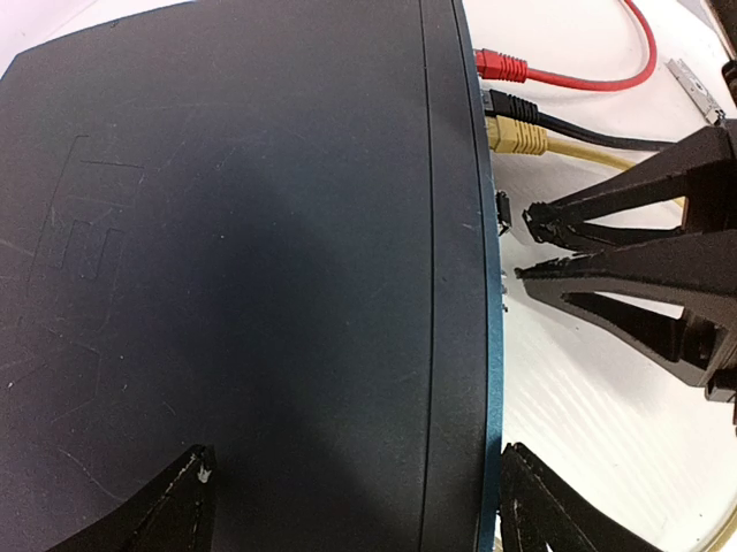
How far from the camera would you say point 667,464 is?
120 millimetres

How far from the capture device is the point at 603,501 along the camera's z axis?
118 mm

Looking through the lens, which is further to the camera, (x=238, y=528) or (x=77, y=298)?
(x=77, y=298)

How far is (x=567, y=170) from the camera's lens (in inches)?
6.55

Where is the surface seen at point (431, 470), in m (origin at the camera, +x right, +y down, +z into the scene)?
(0.020, 0.053, 0.093)

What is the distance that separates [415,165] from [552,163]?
90mm

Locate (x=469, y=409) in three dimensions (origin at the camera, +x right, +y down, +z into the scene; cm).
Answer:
(3.0, 3.8, 9.8)

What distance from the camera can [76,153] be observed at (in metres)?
0.14

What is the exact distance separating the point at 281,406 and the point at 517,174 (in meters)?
0.14

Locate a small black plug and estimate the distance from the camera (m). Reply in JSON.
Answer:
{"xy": [504, 211], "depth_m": 0.126}

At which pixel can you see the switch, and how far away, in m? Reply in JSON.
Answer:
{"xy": [230, 230], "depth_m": 0.117}

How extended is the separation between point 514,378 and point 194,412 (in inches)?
4.47

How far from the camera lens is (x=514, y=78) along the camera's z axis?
0.16m

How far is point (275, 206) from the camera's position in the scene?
11.9cm

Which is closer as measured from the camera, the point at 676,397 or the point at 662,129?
the point at 676,397

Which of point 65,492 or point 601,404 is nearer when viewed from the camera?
point 65,492

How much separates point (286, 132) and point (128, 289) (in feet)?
0.25

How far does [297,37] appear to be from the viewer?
14.5cm

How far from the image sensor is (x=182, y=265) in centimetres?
11.5
